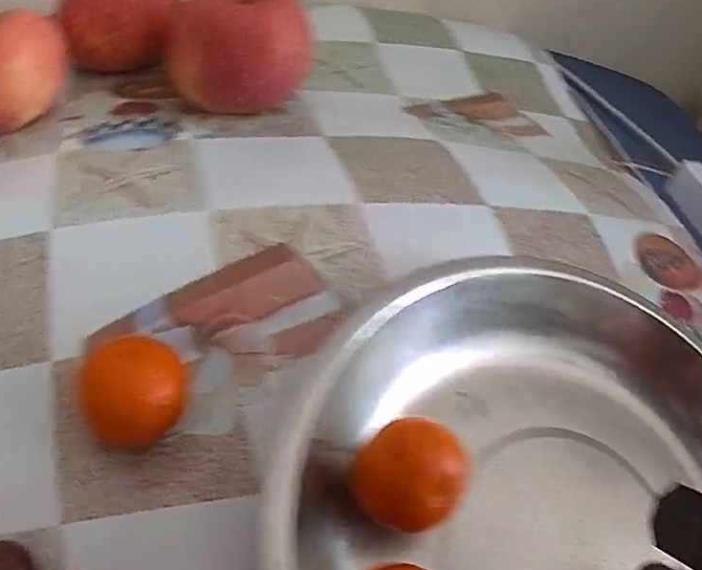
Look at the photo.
Query: So how far away from us is the point at (204, 397) in this picture (centimeters)? Number only.
Result: 19.1
Query: How far away from the viewer does the point at (189, 195) sit (centimeters)? Number only.
Result: 24.6
Query: The point at (584, 558) and the point at (689, 222): distance (centimeters)? Number only.
Result: 28.3
Query: Tell me the distance from the viewpoint to the point at (270, 333). Give it in centimeters. Number only.
Result: 21.2
Query: quick check: the point at (420, 559) or the point at (689, 222) closer to cam?
Result: point at (420, 559)
